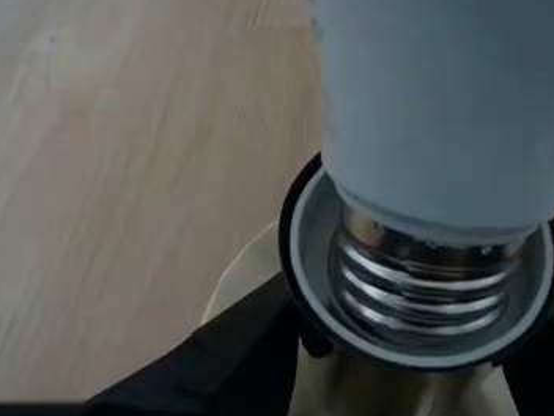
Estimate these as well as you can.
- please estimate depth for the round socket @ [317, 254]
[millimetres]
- Approximately 85 mm.
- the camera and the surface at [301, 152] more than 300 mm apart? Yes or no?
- No.
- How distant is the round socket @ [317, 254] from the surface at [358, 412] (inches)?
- Approximately 2.5 in.
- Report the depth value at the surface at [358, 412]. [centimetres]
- Approximately 12.8 cm.
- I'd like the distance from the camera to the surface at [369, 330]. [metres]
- Approximately 0.077 m.
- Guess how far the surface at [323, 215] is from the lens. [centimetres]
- Approximately 8.8 cm.
